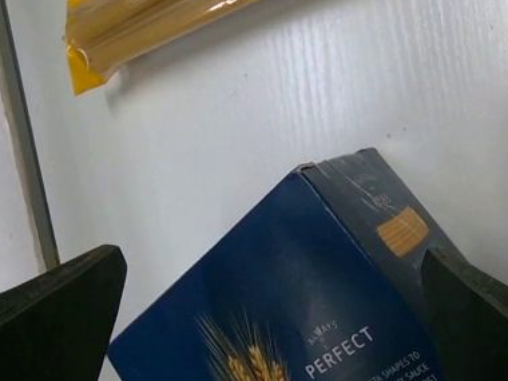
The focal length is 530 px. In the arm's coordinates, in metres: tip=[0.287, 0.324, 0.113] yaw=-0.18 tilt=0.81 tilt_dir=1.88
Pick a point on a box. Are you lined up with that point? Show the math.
Box: pixel (281, 372)
Where the gripper would land if lowered straight down: (306, 238)
Offset right in the picture ~ -0.009 m
Offset up in the picture ~ -0.050 m
Picture right, in the arm's axes = (cos(yaw), sin(yaw)) = (cos(-0.18), sin(-0.18)) = (0.984, -0.179)
Picture up, in the arm's axes = (-sin(yaw), cos(yaw)) = (0.179, 0.984)
Move = offset right * picture right + offset up * picture up = -0.009 * (0.984, -0.179) + (-0.050) * (0.179, 0.984) = (-0.018, -0.048) m
Goal = tip + move = (0.287, 0.324) + (-0.018, -0.048) = (0.269, 0.276) m
Distance to move = sqrt((-0.018)**2 + (-0.048)**2) = 0.051 m
Lined up (within 0.02 m)? 0.051 >= 0.02, so no
